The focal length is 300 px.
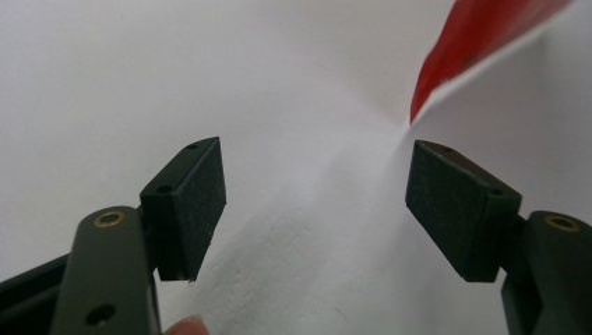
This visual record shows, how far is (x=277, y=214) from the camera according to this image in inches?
5.24

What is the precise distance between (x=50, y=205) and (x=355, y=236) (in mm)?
133

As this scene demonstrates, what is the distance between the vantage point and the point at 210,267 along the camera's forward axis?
12.0 centimetres

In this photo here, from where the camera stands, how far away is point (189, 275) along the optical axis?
7.3 cm

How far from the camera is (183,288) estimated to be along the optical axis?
116mm

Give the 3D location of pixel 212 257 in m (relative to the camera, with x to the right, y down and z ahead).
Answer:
(-0.034, 0.036, 0.122)

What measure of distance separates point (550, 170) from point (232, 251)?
159 mm

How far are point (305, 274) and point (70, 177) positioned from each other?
115 millimetres

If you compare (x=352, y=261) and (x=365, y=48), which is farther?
(x=365, y=48)

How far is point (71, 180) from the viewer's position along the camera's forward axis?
0.14m

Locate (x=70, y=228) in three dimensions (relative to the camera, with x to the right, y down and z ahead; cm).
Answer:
(-9.5, 2.5, 12.6)

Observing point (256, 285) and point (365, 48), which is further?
point (365, 48)

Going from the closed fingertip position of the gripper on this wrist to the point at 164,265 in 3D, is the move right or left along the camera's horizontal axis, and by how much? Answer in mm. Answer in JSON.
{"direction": "left", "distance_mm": 37}

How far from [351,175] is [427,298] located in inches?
2.36

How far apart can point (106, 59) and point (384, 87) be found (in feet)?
0.55

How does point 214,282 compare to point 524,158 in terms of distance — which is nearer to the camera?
point 214,282

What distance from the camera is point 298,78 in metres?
0.18

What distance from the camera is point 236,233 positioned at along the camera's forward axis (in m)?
0.13

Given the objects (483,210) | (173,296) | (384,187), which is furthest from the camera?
(384,187)

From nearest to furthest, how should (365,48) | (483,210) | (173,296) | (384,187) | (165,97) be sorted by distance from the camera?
1. (483,210)
2. (173,296)
3. (384,187)
4. (165,97)
5. (365,48)

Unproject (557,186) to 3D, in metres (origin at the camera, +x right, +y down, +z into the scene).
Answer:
(0.127, 0.009, 0.145)

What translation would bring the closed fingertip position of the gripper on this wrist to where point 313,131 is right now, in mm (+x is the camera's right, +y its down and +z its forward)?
(4, -14, 50)

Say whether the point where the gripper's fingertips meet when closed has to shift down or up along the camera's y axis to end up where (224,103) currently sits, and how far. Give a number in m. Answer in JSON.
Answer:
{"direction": "up", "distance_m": 0.030}

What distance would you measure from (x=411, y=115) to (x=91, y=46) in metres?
0.20

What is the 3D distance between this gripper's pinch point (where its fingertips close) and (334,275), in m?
0.05

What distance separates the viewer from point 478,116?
0.17 m

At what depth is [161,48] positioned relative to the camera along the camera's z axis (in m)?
0.19
